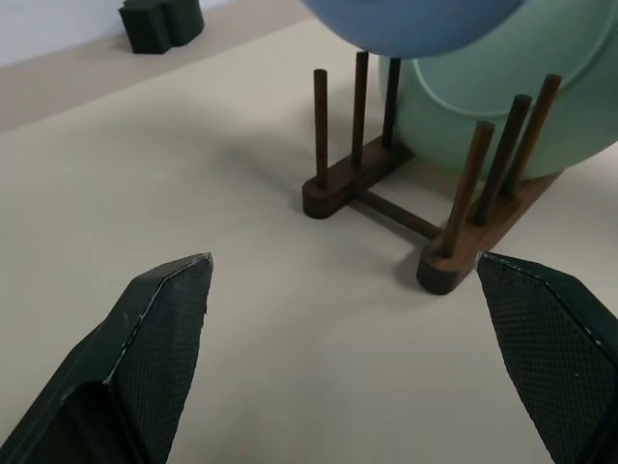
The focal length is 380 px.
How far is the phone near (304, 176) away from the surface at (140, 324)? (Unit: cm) I'd need a view that shows the phone, and this one doesn't.
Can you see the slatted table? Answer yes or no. No
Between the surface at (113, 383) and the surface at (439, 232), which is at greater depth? The surface at (439, 232)
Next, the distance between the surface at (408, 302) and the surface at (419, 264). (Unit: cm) Approximately 2.2cm
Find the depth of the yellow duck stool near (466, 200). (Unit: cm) The camera can't see the yellow duck stool from here.
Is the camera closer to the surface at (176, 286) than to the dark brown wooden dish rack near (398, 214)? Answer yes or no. Yes
